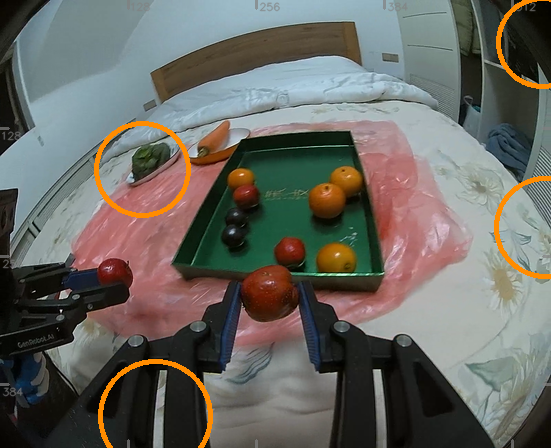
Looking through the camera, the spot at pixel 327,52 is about 46.9 inches away.
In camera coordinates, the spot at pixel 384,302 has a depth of 6.5 inches.
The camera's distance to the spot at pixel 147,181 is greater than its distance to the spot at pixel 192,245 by 8.9 inches.
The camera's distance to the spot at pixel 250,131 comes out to 19.8 inches.
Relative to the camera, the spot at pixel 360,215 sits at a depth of 9.6 inches.
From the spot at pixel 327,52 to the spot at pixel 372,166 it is 64.1 inches.
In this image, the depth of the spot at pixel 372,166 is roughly 11.3 inches.
